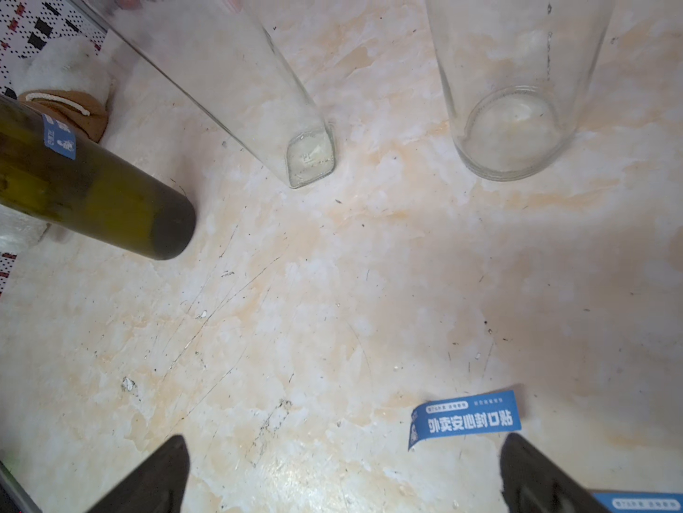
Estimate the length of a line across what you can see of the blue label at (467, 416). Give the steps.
Actual size ~ 6.4 cm
Opposite edges: (411, 427), (517, 408)
Apparent size = sqrt((517 - 411)**2 + (427 - 408)**2) = 108 px
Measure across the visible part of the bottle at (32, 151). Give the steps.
Actual size ~ 7.3 cm
Opposite edges: (7, 206), (49, 117)
Apparent size = sqrt((49 - 7)**2 + (206 - 117)**2) = 98 px
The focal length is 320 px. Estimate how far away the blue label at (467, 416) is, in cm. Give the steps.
Distance = focal length * actual size / apparent size = 320 * 6.4 / 108 = 19.0 cm
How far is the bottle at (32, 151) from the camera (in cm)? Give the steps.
Distance = focal length * actual size / apparent size = 320 * 7.3 / 98 = 23.8 cm
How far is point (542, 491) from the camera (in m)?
0.079
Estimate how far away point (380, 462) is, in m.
0.214
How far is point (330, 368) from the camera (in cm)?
24.6
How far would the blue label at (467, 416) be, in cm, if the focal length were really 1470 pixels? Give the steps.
Distance = focal length * actual size / apparent size = 1470 * 6.4 / 108 = 87.1 cm
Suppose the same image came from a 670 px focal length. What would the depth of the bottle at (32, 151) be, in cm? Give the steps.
Distance = focal length * actual size / apparent size = 670 * 7.3 / 98 = 49.9 cm
